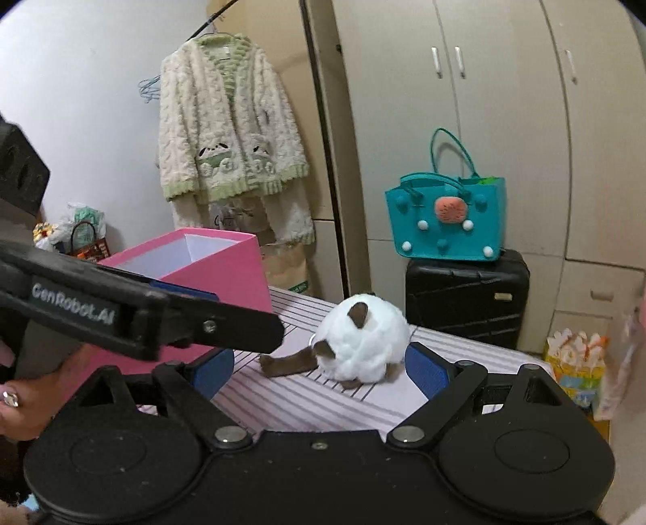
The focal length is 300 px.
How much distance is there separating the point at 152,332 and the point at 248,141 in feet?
3.505

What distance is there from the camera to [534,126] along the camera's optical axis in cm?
60.6

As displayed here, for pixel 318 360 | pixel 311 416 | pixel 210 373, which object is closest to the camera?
pixel 210 373

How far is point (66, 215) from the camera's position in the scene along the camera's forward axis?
0.984m

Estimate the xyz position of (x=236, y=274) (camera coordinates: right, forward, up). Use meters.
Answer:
(-0.089, 0.319, 0.006)

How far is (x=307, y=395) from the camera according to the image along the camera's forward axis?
250 mm

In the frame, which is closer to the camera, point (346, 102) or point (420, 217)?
point (420, 217)

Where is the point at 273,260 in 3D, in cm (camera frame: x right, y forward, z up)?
(-17.6, 117.9, 7.7)

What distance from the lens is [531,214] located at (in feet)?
2.371

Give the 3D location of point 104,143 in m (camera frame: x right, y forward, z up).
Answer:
(-1.047, 1.082, 0.665)

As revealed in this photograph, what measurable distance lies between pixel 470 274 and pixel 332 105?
0.853 m

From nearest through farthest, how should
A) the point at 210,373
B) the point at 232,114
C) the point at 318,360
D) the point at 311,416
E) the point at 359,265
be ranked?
the point at 210,373
the point at 311,416
the point at 318,360
the point at 232,114
the point at 359,265

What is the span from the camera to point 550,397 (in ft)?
0.211

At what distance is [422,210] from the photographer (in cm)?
73.2

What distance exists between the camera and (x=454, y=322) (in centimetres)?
76.1

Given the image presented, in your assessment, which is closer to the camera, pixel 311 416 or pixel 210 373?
pixel 210 373

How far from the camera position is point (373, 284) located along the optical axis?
1141mm

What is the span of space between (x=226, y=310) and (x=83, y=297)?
56 millimetres

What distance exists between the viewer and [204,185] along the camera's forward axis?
929 millimetres

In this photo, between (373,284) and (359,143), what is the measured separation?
1.731ft

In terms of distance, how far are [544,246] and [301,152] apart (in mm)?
923

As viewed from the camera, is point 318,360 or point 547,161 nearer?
point 318,360

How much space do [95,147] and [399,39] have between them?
1.388m
